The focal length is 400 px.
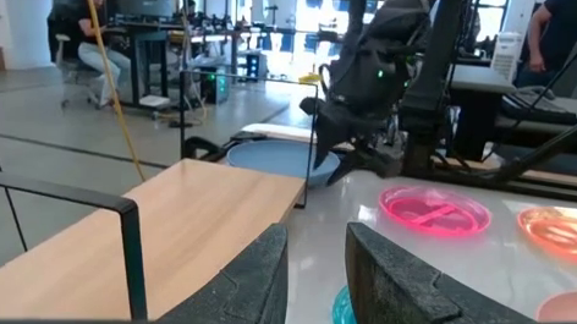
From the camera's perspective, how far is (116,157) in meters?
2.895

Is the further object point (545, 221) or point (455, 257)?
point (545, 221)

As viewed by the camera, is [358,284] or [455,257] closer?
[358,284]

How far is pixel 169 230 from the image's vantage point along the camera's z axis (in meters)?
0.403

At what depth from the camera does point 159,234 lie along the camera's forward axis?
0.394 m

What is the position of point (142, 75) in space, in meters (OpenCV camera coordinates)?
(-1.504, -0.891, 4.061)

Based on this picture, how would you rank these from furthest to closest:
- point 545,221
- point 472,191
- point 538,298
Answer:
point 472,191 > point 545,221 > point 538,298

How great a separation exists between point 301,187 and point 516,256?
0.943ft

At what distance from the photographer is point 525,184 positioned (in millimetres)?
714

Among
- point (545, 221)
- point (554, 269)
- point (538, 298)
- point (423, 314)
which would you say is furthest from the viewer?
point (545, 221)

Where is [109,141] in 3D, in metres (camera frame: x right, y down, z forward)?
(-1.464, -0.169, 3.202)

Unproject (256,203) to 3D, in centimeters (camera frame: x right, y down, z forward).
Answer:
(-4.0, 5.1, 48.2)

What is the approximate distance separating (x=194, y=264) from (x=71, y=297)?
10.0 centimetres

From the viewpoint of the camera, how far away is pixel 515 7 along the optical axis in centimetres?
441.6

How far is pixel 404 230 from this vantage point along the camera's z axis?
0.539 m

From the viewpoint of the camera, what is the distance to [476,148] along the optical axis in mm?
1016

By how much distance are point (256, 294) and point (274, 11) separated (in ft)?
15.137

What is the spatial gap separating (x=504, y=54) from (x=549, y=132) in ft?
8.040

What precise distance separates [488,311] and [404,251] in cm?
2.6

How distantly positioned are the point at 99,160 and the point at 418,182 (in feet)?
8.587

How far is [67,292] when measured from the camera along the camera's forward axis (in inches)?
11.67

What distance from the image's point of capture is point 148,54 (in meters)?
4.052

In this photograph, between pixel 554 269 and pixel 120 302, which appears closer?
pixel 120 302
